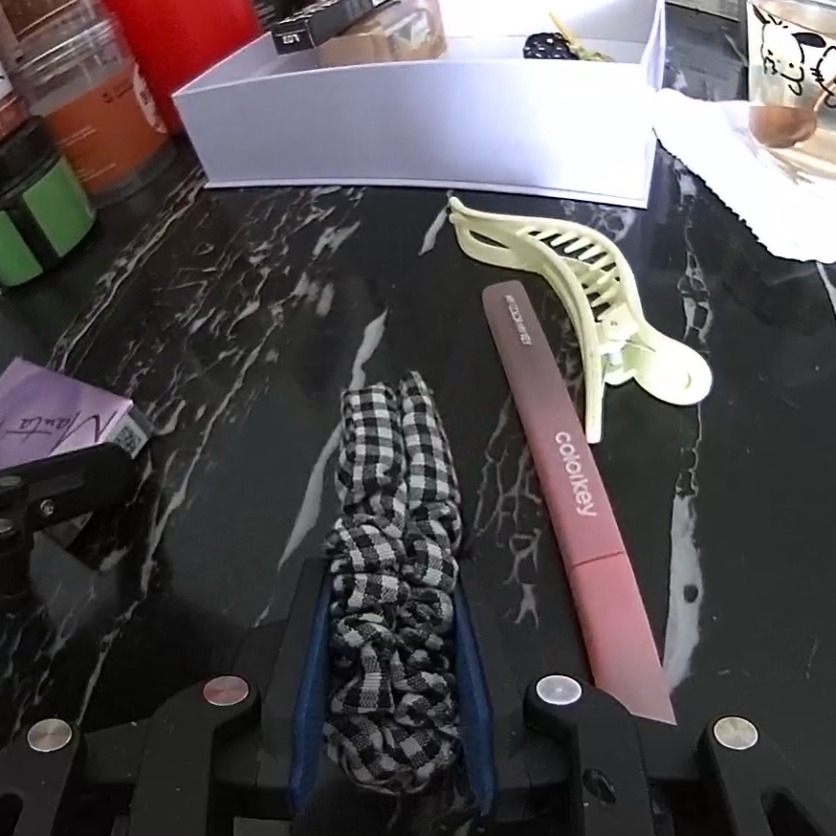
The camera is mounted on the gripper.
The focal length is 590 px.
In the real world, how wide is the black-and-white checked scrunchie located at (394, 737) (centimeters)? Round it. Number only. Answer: 2
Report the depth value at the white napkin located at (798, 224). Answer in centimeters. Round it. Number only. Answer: 18
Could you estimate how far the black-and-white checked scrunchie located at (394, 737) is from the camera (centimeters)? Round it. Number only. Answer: 9
